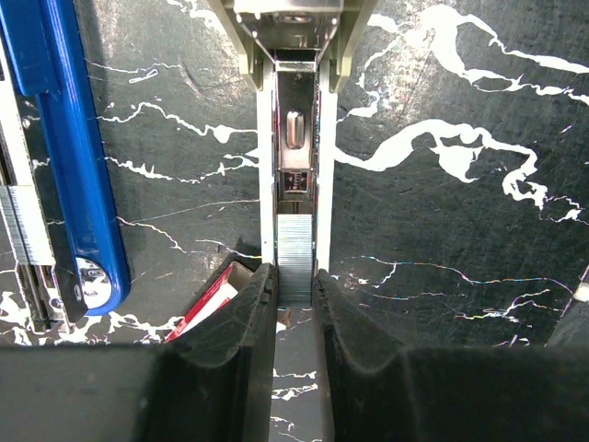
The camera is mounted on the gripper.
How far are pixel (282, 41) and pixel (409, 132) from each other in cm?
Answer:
8.2 centimetres
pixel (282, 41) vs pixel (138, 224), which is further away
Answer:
pixel (138, 224)
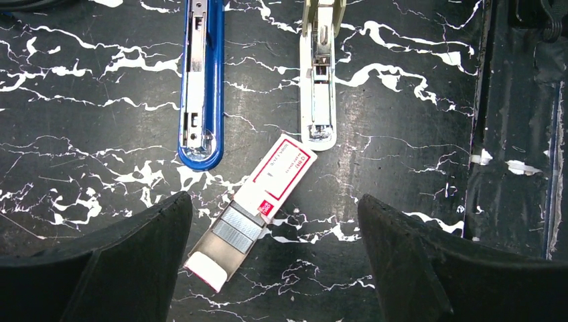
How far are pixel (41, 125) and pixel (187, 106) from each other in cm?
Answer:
13.6 centimetres
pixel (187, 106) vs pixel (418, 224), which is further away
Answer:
pixel (187, 106)
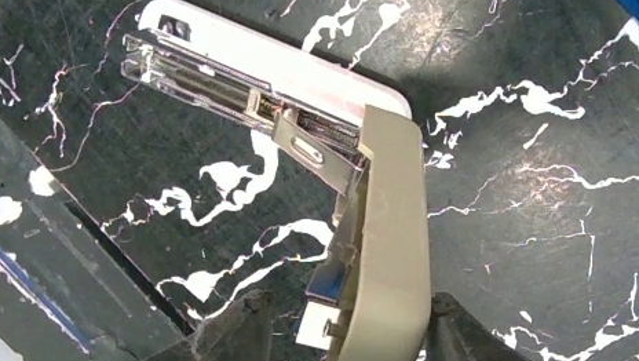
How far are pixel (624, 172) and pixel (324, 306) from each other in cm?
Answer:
12.5 centimetres
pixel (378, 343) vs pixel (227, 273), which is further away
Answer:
pixel (227, 273)
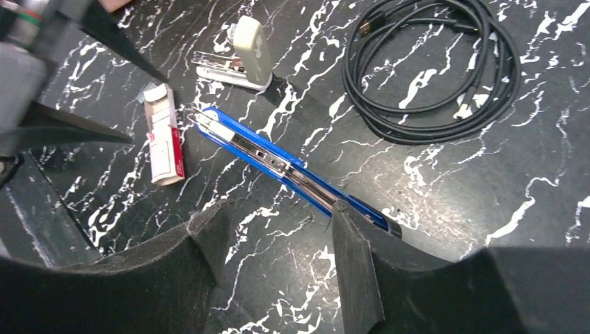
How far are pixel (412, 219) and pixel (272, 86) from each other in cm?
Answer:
21.6 centimetres
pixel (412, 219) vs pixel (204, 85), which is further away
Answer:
pixel (204, 85)
